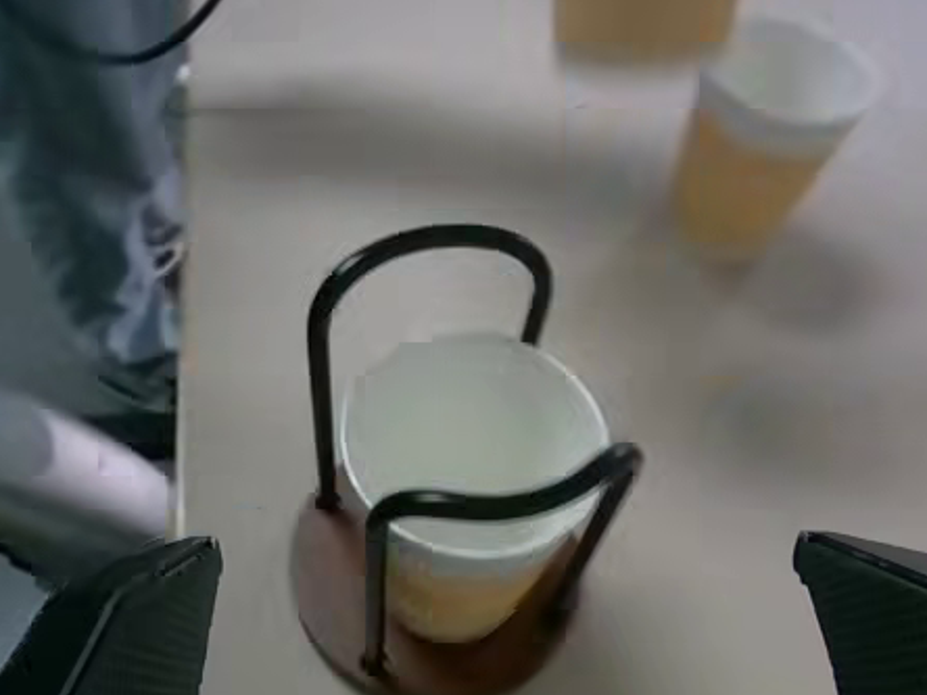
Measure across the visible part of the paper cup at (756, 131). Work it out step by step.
True size ≈ 6.3 cm
Edge pixels: (700, 89), (815, 176)
Apparent size = √((815 - 700)² + (176 - 89)²) = 144 px
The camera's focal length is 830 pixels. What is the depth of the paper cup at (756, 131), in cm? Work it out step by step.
Depth = focal length × true size / apparent size = 830 × 6.3 / 144 = 36.3 cm
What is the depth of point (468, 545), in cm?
22.0
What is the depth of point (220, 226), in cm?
39.6
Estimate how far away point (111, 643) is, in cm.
7.1
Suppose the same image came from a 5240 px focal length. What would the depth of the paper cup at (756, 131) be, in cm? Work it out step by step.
Depth = focal length × true size / apparent size = 5240 × 6.3 / 144 = 229.2 cm
